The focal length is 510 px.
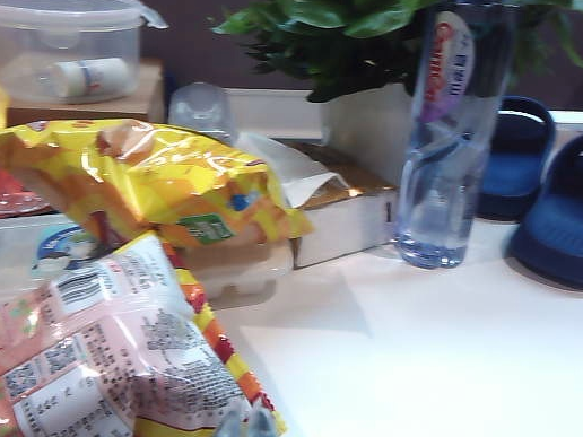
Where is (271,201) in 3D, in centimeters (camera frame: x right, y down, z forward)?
(-1.2, -1.0, 31.1)

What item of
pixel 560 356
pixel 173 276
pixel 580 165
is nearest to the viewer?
pixel 173 276

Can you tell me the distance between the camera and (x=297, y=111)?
28.41 inches

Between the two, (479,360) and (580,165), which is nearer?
(479,360)

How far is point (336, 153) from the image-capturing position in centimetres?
48.6

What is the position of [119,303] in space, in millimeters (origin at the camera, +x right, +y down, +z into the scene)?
(-78, 38, 232)

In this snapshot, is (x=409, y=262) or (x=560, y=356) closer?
(x=560, y=356)

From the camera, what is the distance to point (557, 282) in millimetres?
413

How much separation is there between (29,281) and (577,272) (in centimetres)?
39.8

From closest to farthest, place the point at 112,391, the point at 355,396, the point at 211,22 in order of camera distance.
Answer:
the point at 112,391 < the point at 355,396 < the point at 211,22

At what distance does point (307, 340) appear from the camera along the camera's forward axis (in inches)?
13.54

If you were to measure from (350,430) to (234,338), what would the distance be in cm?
10.0

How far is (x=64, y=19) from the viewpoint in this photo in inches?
17.58

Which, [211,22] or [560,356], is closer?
[560,356]

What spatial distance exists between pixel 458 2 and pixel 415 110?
78 millimetres

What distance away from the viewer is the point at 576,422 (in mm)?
293

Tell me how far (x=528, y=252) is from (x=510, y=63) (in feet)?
0.518

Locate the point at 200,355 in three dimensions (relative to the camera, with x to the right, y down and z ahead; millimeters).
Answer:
(-42, 62, 235)

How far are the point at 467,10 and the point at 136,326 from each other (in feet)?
0.907

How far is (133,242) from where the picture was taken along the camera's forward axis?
0.293 metres

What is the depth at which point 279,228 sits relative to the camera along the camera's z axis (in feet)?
1.133

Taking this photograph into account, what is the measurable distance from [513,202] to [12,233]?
0.439 metres

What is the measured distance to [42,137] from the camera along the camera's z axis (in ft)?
1.004
